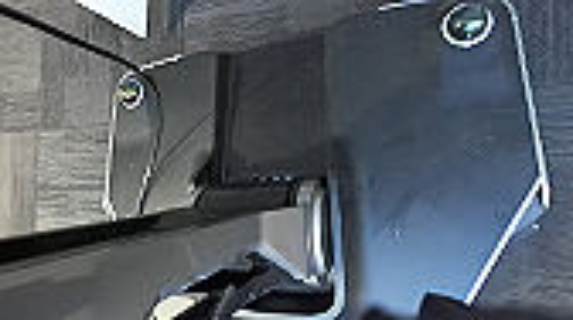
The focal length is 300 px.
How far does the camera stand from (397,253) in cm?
36.5

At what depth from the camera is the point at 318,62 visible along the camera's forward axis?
487mm

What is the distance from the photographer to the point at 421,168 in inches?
14.64

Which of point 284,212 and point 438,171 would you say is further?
point 438,171

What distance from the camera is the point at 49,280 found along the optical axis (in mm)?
108

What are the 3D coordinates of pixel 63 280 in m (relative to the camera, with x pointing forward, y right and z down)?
(0.111, -0.081, 0.044)

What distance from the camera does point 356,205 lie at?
39.0cm

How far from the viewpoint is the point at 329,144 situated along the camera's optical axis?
0.418 metres

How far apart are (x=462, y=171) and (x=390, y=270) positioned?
14.8 cm

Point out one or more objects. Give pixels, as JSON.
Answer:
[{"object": "grey carpeted floor", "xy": [52, 127]}]

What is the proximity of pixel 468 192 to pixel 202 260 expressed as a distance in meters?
0.322

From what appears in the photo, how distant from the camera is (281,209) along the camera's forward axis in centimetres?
27.6

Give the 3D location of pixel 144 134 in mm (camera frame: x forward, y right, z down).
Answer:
(538, -241, -51)

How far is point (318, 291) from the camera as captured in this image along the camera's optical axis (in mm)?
416

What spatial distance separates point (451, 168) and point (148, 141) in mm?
478

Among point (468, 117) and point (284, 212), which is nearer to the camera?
point (284, 212)

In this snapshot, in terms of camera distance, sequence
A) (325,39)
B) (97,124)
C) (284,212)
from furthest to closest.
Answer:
1. (97,124)
2. (325,39)
3. (284,212)

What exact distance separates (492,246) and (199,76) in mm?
488
